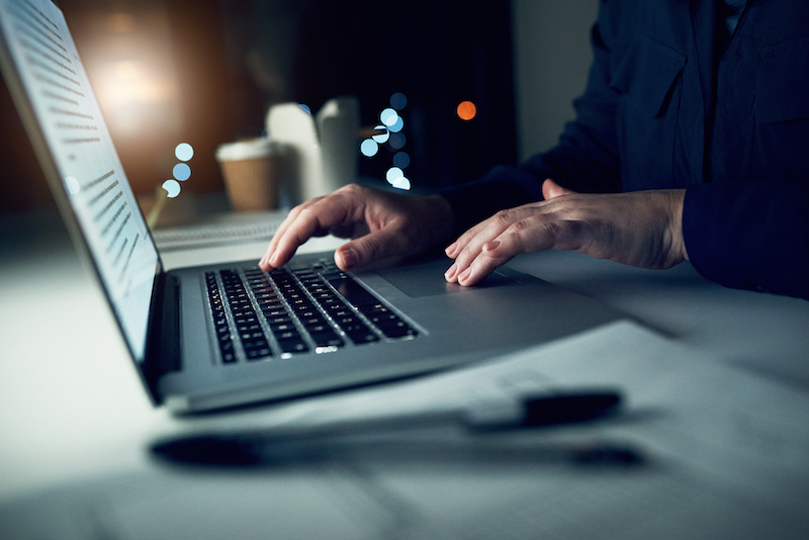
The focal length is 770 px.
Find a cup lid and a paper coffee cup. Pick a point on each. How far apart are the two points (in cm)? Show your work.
Cup lid: pixel (248, 149), depth ≈ 96.0 cm
Paper coffee cup: pixel (252, 173), depth ≈ 98.2 cm
Offset across the image ≈ 2.7 cm
Depth offset = 98.2 - 96.0 = 2.2 cm
Total distance = √(offset across the image² + depth offset²) = √(2.7² + 2.2²) = 3.5 cm
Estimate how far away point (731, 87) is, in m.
0.671
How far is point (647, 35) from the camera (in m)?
0.750
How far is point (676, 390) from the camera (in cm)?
35.4
